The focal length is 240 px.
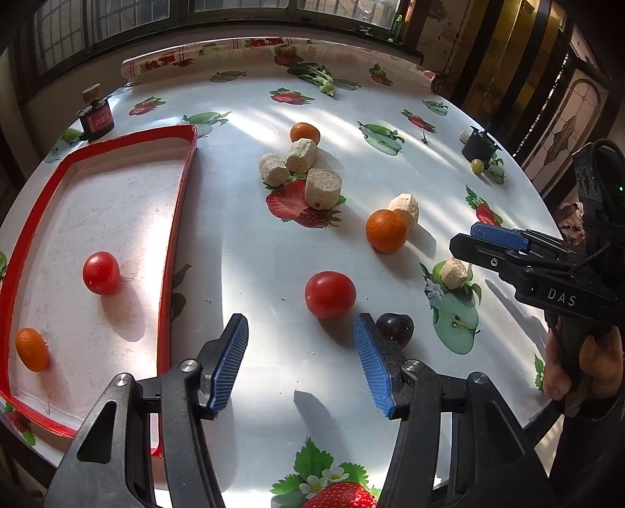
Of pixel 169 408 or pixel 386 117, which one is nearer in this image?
pixel 169 408

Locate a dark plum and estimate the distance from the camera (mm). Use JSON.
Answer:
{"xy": [395, 329], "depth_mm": 141}

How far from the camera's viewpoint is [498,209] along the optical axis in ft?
0.917

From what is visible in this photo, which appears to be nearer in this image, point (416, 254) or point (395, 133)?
point (416, 254)

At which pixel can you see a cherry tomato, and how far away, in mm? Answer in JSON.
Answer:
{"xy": [100, 272], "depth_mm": 125}

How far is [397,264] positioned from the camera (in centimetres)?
19.5

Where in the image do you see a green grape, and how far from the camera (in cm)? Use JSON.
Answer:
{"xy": [477, 166], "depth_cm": 31.3}

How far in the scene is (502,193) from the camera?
12.28 inches

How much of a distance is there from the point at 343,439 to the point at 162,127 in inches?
13.17

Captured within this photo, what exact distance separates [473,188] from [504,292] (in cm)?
17.8

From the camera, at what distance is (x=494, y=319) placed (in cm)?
17.7

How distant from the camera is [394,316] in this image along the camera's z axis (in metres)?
0.147

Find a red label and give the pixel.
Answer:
(97, 117)

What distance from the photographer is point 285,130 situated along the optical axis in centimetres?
28.2

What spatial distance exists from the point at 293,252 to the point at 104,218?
0.622 feet

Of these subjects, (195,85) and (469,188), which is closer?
(469,188)

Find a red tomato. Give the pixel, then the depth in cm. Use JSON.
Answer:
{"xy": [330, 294], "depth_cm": 14.4}

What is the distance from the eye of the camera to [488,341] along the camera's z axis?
164 millimetres

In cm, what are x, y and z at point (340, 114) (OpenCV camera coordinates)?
(6.5, -22.9, 33.6)

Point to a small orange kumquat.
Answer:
(32, 349)

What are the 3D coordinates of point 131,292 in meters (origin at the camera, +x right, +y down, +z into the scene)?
(-0.126, 0.027, 0.146)

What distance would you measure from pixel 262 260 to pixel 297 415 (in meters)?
0.113

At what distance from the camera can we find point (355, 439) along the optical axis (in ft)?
0.388
